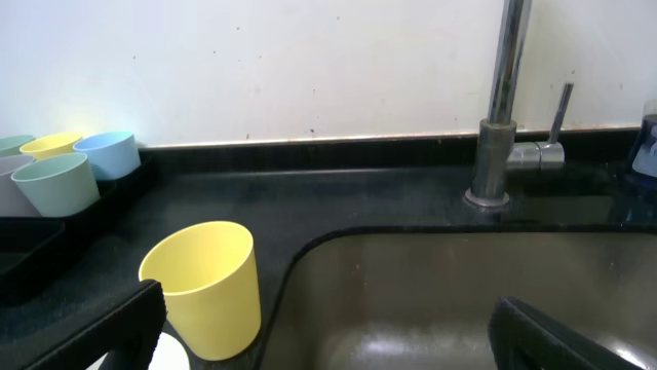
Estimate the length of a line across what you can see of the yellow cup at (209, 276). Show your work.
Real size ~ 10.1 cm
Edges: (177, 232), (254, 339)
Size in the image = sqrt((254 - 177)**2 + (339 - 232)**2) = 132 px
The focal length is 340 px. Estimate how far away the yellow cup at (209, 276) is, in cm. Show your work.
Depth = focal length * real size / size in the image = 340 * 10.1 / 132 = 26.0 cm
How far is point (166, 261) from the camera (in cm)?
24.8
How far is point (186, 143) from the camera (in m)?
0.527
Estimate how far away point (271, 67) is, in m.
0.461
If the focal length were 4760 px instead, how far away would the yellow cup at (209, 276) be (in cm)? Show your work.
Depth = focal length * real size / size in the image = 4760 * 10.1 / 132 = 364.2 cm
